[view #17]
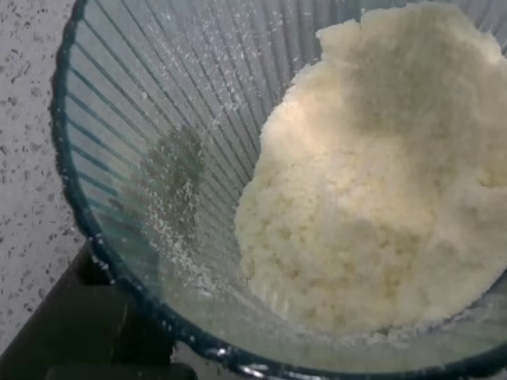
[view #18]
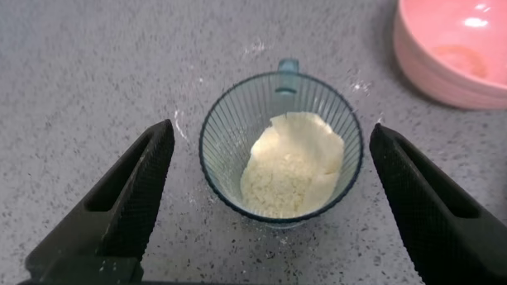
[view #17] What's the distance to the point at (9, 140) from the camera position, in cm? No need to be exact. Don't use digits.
Twenty-one centimetres
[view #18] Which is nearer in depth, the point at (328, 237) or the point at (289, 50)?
The point at (328, 237)
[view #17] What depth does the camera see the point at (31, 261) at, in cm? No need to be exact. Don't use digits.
Nineteen centimetres
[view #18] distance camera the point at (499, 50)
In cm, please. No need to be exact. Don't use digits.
Twenty-five centimetres
